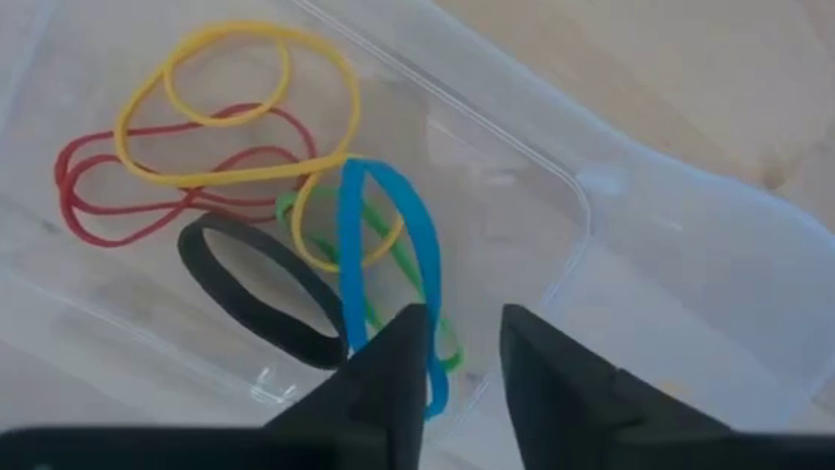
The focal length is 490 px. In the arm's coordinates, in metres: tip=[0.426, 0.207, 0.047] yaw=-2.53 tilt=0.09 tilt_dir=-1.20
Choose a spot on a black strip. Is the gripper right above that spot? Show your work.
Black strip: pixel (320, 351)
Spot straight below the gripper: (447, 255)
Error right in the image ~ -0.038 m
Error up in the image ~ -0.022 m
Image right, in the arm's axes = (cos(yaw), sin(yaw)) = (cos(-2.53), sin(-2.53)) = (-0.819, -0.574)
Image up, in the arm's axes = (-sin(yaw), cos(yaw)) = (0.574, -0.819)
Move = error right * image right + error up * image up = -0.038 * (-0.819, -0.574) + (-0.022) * (0.574, -0.819) = (0.018, 0.040) m
Target = tip + move = (0.426, 0.207) + (0.018, 0.040) = (0.444, 0.247) m
Length of the move = sqrt(0.018**2 + 0.040**2) = 0.044 m
Lined up (within 0.02 m)? 0.044 >= 0.02, so no
